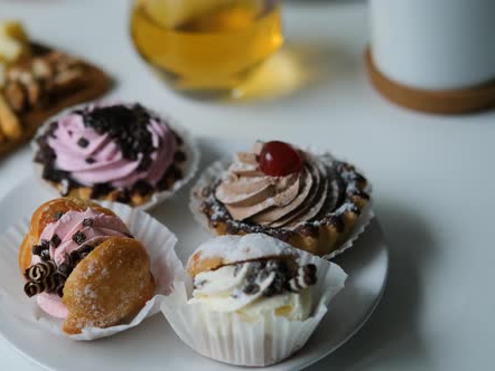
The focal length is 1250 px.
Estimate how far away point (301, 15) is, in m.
0.78
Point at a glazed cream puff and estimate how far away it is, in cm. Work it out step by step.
Pixel: (84, 265)
Edge pixels: (33, 215), (134, 314)
Apparent size = √((134 - 33)² + (314 - 215)²) = 141 px
Actual size ≈ 6.0 cm
Distance from the camera = focal length · actual size / apparent size = 1250 · 6.0 / 141 = 53.2 cm
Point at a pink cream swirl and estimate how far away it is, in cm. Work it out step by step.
Pixel: (108, 153)
Edge pixels: (48, 145), (173, 159)
Apparent size = √((173 - 48)² + (159 - 145)²) = 126 px
Actual size ≈ 6.1 cm
Distance from the camera = focal length · actual size / apparent size = 1250 · 6.1 / 126 = 60.5 cm
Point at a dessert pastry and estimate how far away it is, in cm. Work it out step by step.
Pixel: (251, 298)
Edge pixels: (166, 316), (345, 278)
Apparent size = √((345 - 166)² + (316 - 278)²) = 183 px
Actual size ≈ 7.4 cm
Distance from the camera = focal length · actual size / apparent size = 1250 · 7.4 / 183 = 50.5 cm
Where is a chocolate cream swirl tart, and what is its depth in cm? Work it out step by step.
Pixel: (286, 198)
Edge pixels: (194, 189), (369, 207)
Apparent size = √((369 - 194)² + (207 - 189)²) = 176 px
Actual size ≈ 8.0 cm
Distance from the camera = focal length · actual size / apparent size = 1250 · 8.0 / 176 = 56.8 cm
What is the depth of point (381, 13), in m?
0.65
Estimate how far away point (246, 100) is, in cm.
70.4
